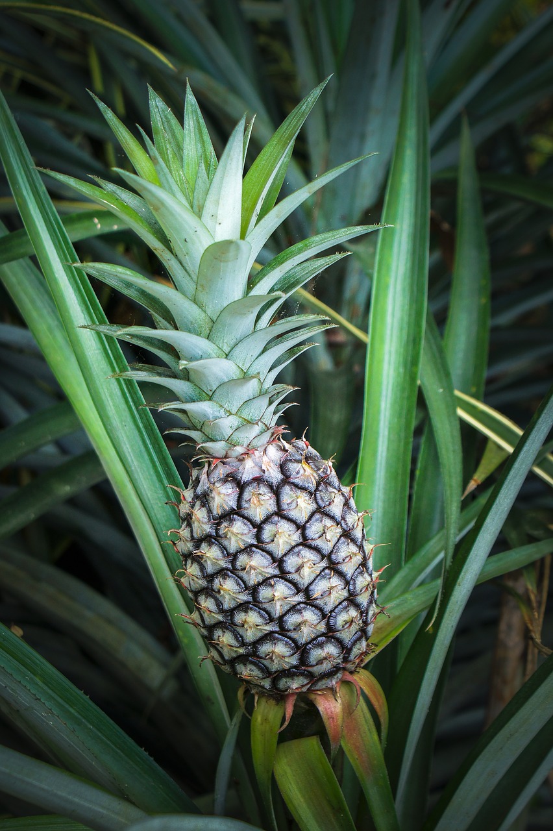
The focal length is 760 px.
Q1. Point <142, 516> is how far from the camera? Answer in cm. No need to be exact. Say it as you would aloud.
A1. Fifty centimetres.

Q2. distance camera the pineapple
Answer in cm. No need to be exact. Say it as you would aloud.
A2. Forty-four centimetres.

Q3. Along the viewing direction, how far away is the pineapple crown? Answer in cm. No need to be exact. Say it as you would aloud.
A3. Forty-two centimetres.

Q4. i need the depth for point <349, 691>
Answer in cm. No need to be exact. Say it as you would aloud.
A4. Forty-seven centimetres.

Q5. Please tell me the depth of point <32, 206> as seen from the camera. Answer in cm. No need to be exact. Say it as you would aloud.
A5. Fifty centimetres.

